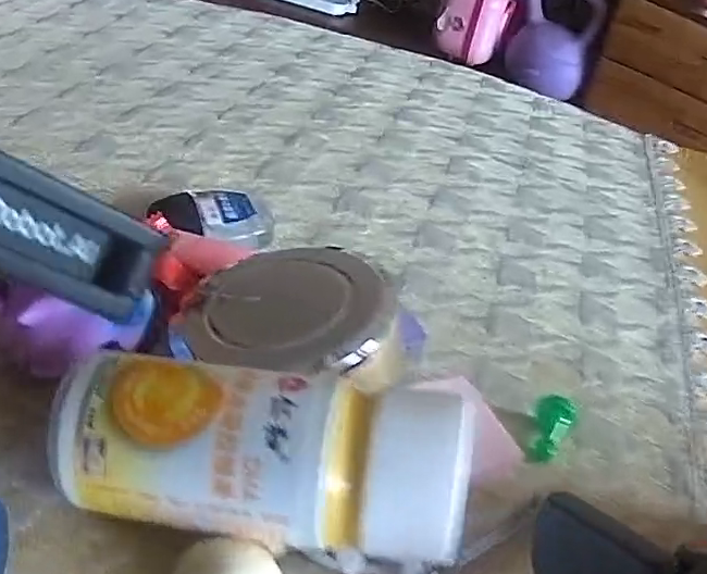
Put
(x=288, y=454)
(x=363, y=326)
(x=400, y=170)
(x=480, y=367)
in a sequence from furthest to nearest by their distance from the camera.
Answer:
1. (x=400, y=170)
2. (x=480, y=367)
3. (x=363, y=326)
4. (x=288, y=454)

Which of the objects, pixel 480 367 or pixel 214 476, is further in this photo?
pixel 480 367

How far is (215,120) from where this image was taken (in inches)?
17.73

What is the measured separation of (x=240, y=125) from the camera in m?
0.455

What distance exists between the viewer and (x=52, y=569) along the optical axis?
0.656 ft

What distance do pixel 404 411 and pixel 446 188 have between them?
0.269 m

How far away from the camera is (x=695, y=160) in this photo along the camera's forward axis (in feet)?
1.989

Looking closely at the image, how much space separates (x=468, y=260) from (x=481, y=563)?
180mm

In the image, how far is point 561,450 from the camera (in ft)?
0.964

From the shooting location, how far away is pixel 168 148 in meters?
0.411

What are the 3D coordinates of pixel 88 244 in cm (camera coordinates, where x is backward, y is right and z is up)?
(-14.1, -4.7, 0.8)

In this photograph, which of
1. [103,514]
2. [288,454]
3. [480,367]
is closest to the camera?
[288,454]

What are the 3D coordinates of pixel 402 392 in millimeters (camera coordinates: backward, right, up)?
(-202, 13, -26)

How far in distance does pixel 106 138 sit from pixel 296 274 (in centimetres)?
18.1

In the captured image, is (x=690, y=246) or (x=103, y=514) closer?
(x=103, y=514)

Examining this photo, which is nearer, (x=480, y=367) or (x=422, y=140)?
(x=480, y=367)

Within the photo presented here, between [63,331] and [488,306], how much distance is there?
19.9 centimetres

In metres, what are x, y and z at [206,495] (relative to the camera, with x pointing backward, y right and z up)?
(-0.192, -0.036, -0.051)

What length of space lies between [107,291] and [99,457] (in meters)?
0.067

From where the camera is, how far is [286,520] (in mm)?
192

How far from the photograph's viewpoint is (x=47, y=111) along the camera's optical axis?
417 millimetres

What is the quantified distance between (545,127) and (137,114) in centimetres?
29.7

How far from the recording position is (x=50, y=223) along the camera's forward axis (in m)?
0.135
